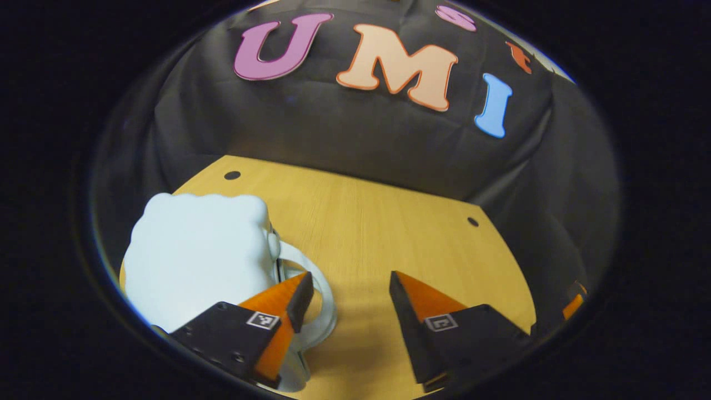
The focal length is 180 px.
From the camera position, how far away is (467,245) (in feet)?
1.432

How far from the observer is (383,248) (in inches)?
14.65

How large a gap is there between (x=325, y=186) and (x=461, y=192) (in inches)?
20.67

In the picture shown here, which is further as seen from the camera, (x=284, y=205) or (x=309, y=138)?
(x=309, y=138)

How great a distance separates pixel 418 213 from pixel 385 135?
291 millimetres

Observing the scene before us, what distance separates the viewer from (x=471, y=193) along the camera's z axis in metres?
0.624

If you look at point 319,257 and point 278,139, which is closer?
point 319,257

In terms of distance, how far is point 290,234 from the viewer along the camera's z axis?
13.57 inches

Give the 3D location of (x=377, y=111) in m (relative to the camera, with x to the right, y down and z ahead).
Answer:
(0.065, -0.310, 0.453)

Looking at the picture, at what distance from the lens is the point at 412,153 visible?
541mm

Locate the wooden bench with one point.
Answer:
(377, 233)

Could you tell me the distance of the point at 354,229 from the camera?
401mm

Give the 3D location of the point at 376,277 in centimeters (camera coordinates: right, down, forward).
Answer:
(3.9, 15.4, 30.2)

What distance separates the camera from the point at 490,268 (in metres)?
0.371

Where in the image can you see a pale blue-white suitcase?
(194, 255)

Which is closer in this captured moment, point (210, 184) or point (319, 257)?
point (319, 257)

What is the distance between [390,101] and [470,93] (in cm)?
29.3

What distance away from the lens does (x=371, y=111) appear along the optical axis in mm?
455

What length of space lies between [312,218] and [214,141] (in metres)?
0.563
